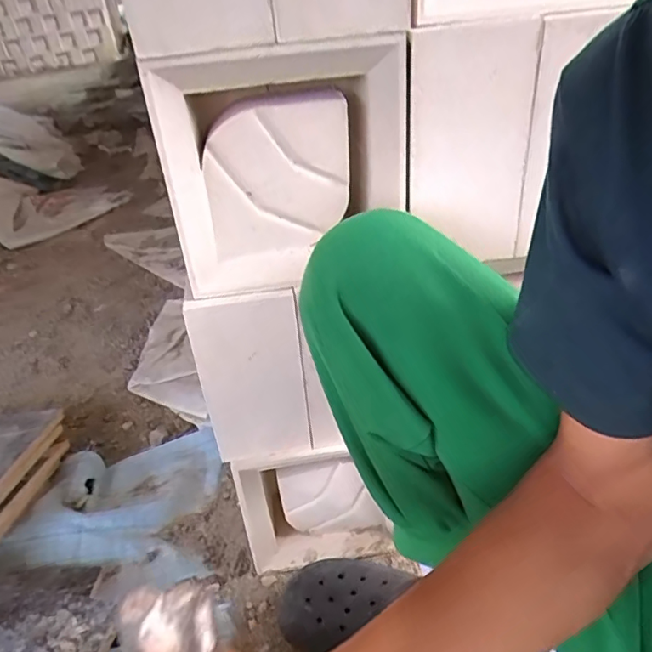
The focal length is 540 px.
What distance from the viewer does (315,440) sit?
59.8 cm

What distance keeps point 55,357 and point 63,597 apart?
607 millimetres

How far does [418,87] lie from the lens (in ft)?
1.40

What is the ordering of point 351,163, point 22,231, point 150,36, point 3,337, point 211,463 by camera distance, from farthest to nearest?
point 22,231 → point 3,337 → point 211,463 → point 351,163 → point 150,36

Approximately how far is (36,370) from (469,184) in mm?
973

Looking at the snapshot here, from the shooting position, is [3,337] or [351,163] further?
[3,337]

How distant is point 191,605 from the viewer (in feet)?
0.71

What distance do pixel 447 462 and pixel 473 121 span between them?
0.907 feet

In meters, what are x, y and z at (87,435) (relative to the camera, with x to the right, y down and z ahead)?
(-0.414, 0.190, 0.942)

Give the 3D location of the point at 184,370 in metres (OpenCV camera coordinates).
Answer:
(-0.277, 0.087, 1.067)

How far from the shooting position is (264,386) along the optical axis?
1.818 ft

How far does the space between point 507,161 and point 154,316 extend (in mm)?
1001

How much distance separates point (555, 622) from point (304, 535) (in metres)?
0.44

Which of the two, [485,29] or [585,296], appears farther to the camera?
[485,29]

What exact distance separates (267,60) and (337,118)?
77mm

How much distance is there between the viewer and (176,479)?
856 mm

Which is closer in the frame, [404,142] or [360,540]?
[404,142]

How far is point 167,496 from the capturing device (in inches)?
32.59

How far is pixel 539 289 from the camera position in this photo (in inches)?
12.83

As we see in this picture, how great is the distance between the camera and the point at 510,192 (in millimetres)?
487

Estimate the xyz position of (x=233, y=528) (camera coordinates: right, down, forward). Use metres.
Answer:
(-0.131, 0.286, 0.768)

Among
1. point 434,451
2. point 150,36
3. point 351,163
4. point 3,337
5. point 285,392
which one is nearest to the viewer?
point 150,36

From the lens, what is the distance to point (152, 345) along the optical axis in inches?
46.70
